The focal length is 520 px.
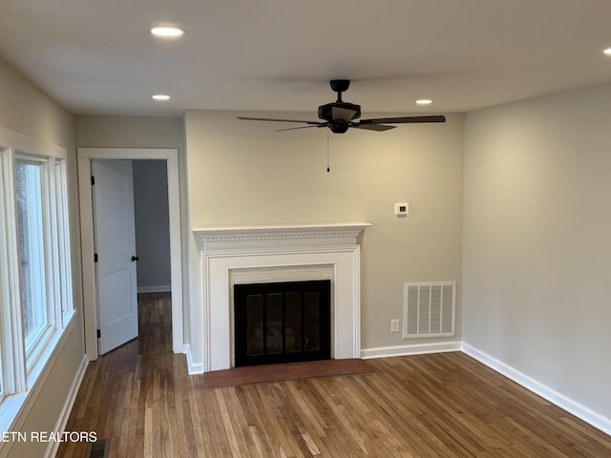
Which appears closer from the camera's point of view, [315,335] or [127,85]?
[127,85]

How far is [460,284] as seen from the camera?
540 cm

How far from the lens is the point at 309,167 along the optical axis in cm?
500

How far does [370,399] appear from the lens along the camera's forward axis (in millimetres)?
4254

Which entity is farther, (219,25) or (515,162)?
(515,162)

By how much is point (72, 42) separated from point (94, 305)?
342cm

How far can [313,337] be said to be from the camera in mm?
5121

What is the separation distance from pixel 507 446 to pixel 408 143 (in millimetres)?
2875

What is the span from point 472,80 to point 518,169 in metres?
1.39

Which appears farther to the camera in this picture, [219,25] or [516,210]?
[516,210]

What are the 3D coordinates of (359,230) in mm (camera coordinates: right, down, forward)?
(520, 14, 5023)

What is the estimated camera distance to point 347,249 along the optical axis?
5.07 m

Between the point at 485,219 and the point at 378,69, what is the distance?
8.29 ft

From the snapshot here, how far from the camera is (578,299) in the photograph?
12.8ft

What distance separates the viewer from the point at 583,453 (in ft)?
11.1

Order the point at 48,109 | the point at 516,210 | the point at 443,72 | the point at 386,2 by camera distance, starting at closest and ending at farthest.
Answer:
the point at 386,2 → the point at 443,72 → the point at 48,109 → the point at 516,210

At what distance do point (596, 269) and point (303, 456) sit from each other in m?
2.43

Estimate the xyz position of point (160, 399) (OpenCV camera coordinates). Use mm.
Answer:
(-1187, 1399, 4277)

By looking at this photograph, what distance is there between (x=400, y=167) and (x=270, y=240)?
1.49m

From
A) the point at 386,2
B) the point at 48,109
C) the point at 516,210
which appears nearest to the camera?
the point at 386,2

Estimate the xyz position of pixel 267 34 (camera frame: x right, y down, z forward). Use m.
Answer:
(-0.16, -0.85, 2.28)

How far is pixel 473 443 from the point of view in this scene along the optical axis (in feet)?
11.6

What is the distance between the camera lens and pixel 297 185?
4996mm
